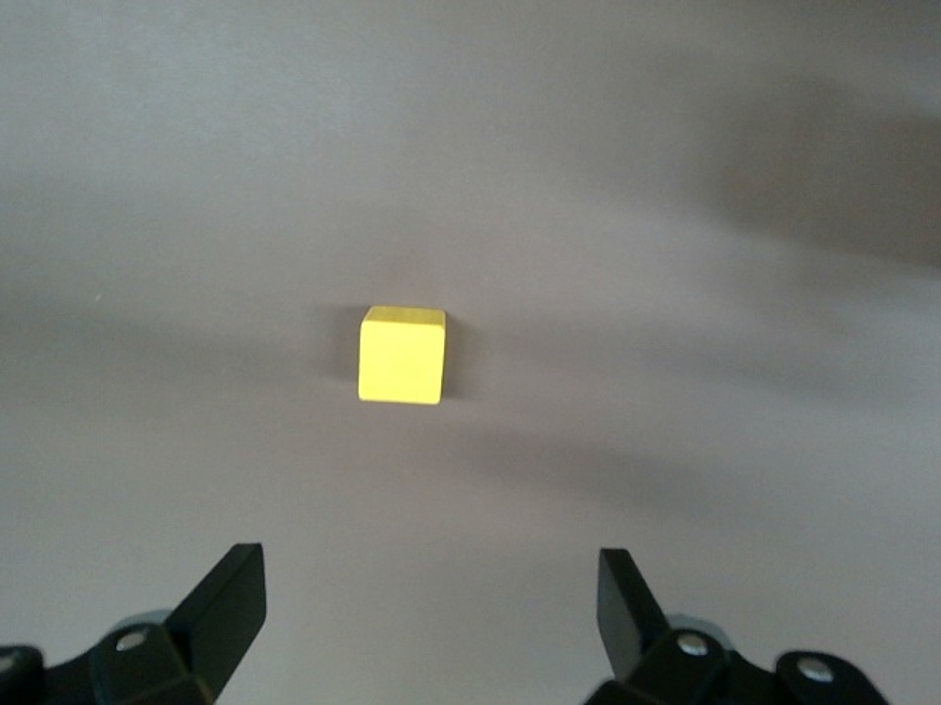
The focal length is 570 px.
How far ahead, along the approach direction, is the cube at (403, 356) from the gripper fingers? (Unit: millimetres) Still 185 millimetres.
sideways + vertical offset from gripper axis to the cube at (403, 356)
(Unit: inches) Move the gripper 1.2 inches to the left and 1.5 inches up.
